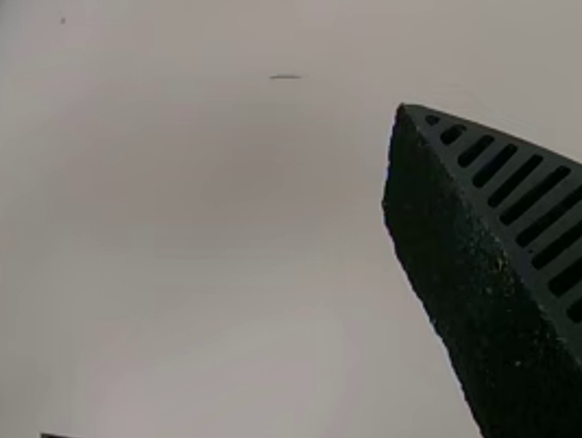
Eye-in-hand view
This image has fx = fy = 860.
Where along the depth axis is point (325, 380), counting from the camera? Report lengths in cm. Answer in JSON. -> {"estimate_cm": 46.0}
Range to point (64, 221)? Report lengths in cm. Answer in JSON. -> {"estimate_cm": 61.0}
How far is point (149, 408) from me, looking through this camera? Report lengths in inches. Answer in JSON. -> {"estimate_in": 19.9}
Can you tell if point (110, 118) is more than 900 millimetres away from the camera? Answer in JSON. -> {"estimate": false}
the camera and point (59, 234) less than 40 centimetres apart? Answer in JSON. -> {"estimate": false}
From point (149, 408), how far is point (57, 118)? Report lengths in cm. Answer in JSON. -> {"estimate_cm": 26.7}
